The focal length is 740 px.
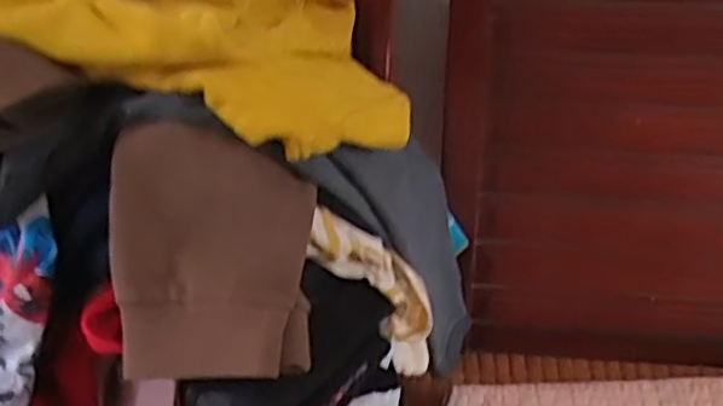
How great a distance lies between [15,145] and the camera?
53.9 cm

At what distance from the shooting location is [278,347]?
512 mm

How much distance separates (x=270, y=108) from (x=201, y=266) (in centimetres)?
12.3

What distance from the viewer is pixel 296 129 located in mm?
547

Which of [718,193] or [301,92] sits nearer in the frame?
[301,92]

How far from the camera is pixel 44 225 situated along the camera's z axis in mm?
564

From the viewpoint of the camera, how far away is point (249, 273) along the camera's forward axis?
1.759 ft

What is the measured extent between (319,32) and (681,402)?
1.962 feet

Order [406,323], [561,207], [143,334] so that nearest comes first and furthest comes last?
[143,334] → [406,323] → [561,207]

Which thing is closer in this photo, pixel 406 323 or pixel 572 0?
pixel 406 323

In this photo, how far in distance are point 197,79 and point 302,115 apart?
0.080 m

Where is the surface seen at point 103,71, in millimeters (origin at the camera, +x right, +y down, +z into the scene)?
(-188, -96, 543)

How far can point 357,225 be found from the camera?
609mm

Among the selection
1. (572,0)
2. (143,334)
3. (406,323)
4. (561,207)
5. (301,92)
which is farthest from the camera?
(561,207)

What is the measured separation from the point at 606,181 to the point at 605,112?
8.1cm

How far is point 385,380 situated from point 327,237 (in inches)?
4.89

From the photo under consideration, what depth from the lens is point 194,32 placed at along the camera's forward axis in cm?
51.8

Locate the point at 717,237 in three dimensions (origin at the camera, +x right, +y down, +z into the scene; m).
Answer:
(0.416, 0.040, 0.869)

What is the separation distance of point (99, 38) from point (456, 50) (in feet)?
1.398

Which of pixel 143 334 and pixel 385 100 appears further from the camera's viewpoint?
pixel 385 100

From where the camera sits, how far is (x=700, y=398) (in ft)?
2.863

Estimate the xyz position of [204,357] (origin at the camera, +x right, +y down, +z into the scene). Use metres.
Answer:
(-0.107, 0.106, 0.509)

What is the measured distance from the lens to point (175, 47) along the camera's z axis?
52.3cm
